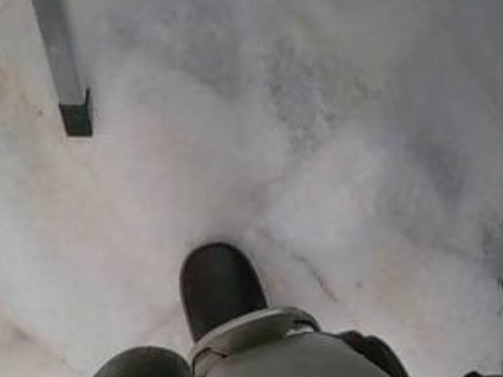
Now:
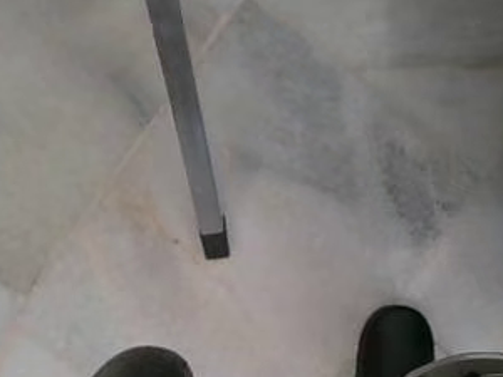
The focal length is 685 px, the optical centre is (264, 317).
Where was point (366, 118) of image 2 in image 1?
[258, 9]
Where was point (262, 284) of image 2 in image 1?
[127, 172]
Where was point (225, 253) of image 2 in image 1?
[88, 132]
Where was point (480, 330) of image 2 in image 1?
[348, 252]
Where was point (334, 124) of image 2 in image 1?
[223, 11]
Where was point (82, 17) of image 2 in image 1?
out of view
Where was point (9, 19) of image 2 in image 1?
out of view
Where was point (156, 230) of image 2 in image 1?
[18, 97]
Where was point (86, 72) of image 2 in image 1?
out of view
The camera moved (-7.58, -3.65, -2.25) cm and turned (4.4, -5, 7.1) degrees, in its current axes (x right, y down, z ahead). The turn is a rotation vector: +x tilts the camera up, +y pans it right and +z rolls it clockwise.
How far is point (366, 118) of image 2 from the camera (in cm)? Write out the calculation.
Same point in image 1: (258, 9)
Lens distortion: small
Corrected for the turn = (258, 9) rotated by (-4.4, 5, -7.1) degrees = (283, 69)
Disparity in x = 283 - 366 = -83 px
Pixels from centre = 283 - 264 = 19 px
Depth = (focal length · move right - pixels from centre · move ahead) / disparity = (685 · (-7.58) - 19 · (-2.25)) / (-83) = (-5192.3 - (-42.75)) / (-83) = -5149.55 / (-83) = 62.0 cm
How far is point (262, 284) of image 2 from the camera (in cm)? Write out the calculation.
Same point in image 1: (127, 172)
Lens distortion: small
Corrected for the turn = (127, 172) rotated by (-4.4, 5, -7.1) degrees = (176, 242)
Disparity in x = 176 - 262 = -86 px
Pixels from centre = 176 - 264 = -88 px
Depth = (focal length · move right - pixels from centre · move ahead) / disparity = (685 · (-7.58) - (-88) · (-2.25)) / (-86) = (-5192.3 - 198) / (-86) = -5390.3 / (-86) = 62.7 cm
